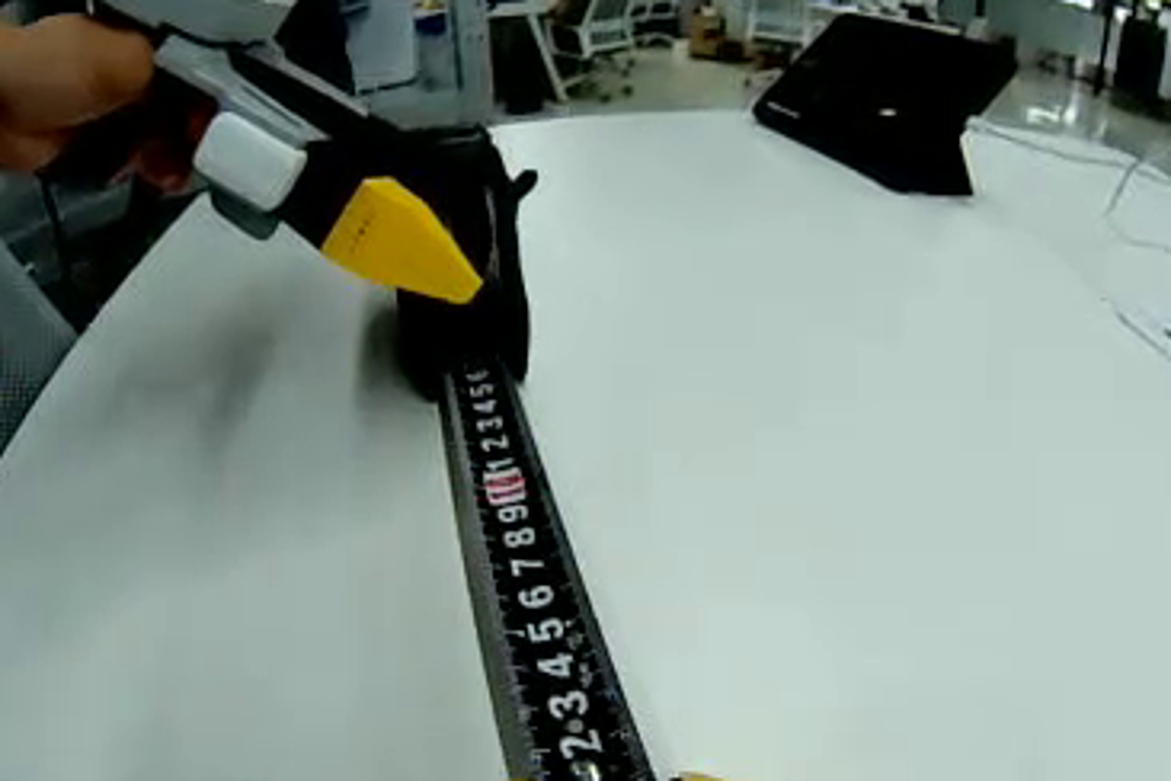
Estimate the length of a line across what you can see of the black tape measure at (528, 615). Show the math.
Actual span ≈ 2.4 cm
Edge pixels: (480, 633), (582, 595)
Span in pixels = √((582 − 480)² + (633 − 595)²) = 109 px
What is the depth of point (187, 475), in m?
0.21
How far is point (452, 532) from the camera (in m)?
0.19
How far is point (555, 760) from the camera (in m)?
0.12
